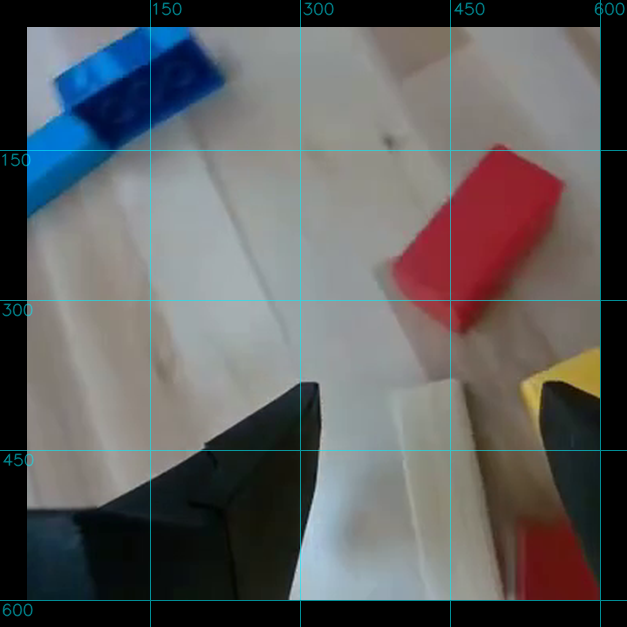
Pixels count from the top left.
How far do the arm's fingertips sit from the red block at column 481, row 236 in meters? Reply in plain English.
About 0.085 meters straight-line.
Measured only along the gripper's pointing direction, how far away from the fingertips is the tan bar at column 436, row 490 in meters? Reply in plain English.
About 0.054 meters.
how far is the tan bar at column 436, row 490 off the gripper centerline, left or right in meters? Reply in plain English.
0.009 meters right, roughly.
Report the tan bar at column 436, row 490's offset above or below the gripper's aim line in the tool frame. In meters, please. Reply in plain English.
It's 0.065 meters down.
